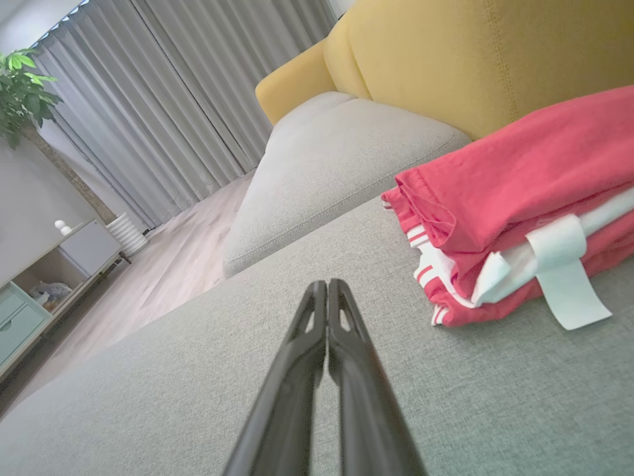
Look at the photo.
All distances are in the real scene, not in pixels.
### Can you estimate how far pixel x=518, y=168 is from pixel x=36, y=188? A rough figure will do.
about 367 centimeters

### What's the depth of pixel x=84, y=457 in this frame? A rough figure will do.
about 27 centimeters

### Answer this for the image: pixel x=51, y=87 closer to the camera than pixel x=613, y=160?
nope

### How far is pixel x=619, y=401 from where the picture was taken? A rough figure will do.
about 12 centimeters

